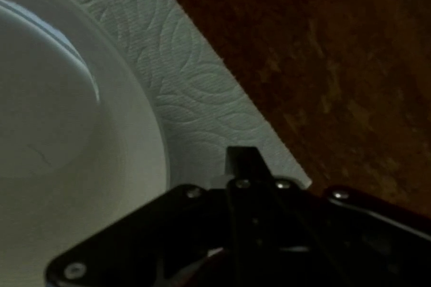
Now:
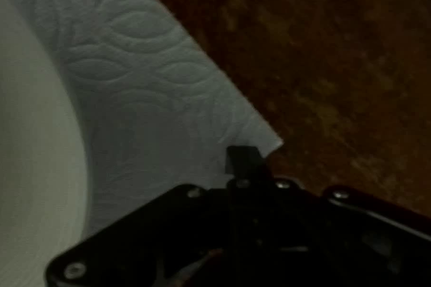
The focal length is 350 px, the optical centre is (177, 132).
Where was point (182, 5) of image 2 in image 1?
[293, 91]
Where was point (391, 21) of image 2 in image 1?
out of view
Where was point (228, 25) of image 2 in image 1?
[325, 109]
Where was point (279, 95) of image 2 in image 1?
[353, 164]
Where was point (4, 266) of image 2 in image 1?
hidden
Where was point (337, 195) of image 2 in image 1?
on the gripper
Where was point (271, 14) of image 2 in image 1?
[359, 105]
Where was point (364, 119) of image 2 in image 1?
[417, 193]
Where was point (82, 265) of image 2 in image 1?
on the gripper
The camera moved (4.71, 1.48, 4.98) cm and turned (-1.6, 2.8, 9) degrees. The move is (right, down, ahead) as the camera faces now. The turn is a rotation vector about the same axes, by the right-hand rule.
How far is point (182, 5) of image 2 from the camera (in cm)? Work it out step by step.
Match in image 1: (293, 91)
Lens distortion: small
Without the rotation = (293, 91) rotated by (1.6, -2.8, -9) degrees = (266, 66)
Shift in x = 266 - 182 = 84 px
Pixels from centre = 266 - 177 = 89 px
Depth = (focal length · move right - pixels from centre · move ahead) / shift = (350 · 4.71 - 89 · 4.98) / 84 = (1648.5 - 443.22) / 84 = 1205.28 / 84 = 14.3 cm
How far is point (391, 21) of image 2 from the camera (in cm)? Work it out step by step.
Match in image 1: out of view, so can't triangulate
Depth ≈ 15.1 cm
